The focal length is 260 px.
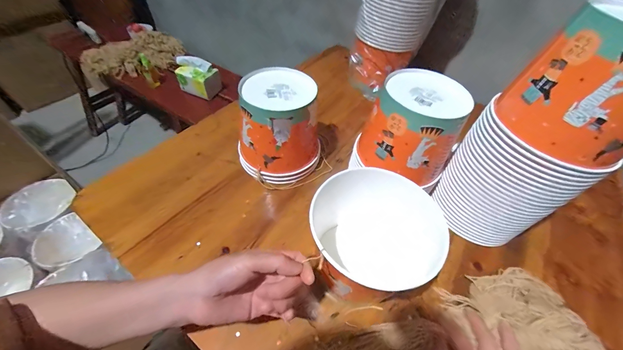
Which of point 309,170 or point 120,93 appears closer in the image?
point 309,170

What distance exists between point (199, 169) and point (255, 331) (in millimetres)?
316

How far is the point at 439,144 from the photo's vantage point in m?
0.387

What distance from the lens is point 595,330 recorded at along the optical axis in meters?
0.387

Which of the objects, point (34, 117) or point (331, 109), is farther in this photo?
point (34, 117)

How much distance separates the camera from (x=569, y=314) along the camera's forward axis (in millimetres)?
342

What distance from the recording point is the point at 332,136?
0.606 metres

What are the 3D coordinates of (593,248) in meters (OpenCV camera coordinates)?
(0.516, 0.135, 0.479)

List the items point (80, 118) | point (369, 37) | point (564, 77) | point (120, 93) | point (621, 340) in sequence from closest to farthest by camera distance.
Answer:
point (564, 77) → point (621, 340) → point (369, 37) → point (120, 93) → point (80, 118)

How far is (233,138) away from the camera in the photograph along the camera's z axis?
562mm

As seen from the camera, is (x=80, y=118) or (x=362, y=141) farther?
(x=80, y=118)

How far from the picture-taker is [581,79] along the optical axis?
10.75 inches

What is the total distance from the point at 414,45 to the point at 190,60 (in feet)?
2.421

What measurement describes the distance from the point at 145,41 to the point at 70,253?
2.903 ft

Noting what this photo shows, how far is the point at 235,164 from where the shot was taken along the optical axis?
0.527m

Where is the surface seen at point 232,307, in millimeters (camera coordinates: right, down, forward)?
(-82, 138, 272)

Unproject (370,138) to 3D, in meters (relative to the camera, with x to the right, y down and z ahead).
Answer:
(0.101, -0.062, 0.446)

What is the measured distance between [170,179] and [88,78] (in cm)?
115.0

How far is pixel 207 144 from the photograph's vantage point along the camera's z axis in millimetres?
560

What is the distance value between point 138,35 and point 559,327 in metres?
1.465

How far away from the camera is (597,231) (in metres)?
0.498

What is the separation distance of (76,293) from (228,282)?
18.0cm

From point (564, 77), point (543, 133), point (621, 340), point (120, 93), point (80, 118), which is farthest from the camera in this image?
point (80, 118)
